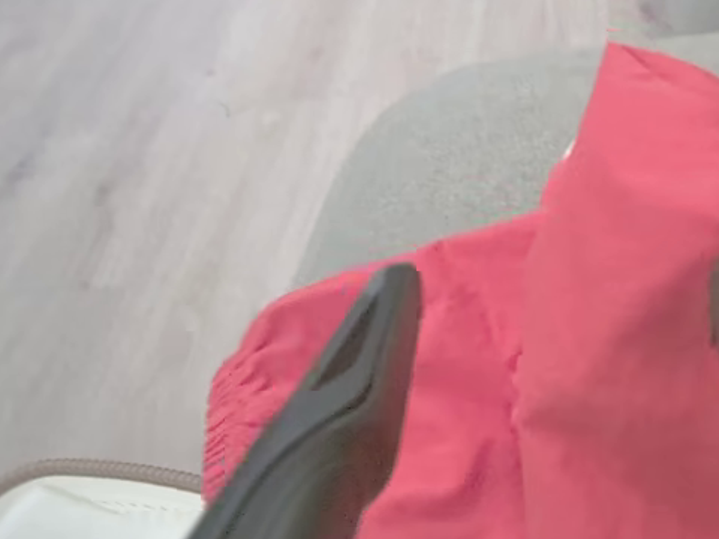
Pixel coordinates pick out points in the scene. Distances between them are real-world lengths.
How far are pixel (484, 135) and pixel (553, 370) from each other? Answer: I'd say 24 cm.
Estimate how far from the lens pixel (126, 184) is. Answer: Close to 108 cm.
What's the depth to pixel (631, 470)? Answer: 15 cm or so.
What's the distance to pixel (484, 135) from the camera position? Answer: Depth: 37 cm.
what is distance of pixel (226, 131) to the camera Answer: Depth: 109 cm.
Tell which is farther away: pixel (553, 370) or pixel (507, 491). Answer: Pixel (507, 491) is deeper.
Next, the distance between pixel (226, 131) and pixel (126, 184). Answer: approx 15 cm
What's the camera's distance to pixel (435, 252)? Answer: That's 26 cm.
